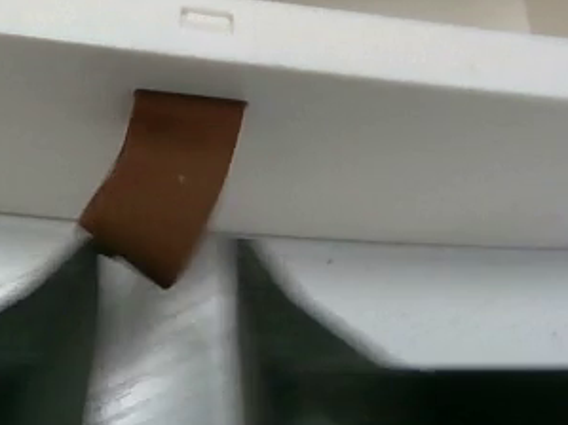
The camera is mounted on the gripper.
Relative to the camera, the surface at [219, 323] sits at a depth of 0.182 m.
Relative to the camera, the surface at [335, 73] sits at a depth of 0.127 m.
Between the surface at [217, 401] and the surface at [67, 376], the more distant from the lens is the surface at [217, 401].
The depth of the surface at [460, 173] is 0.168 m.
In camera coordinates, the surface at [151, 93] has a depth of 0.129 m.
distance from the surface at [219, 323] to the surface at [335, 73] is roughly 0.078 m
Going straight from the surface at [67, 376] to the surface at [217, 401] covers 0.081 m.
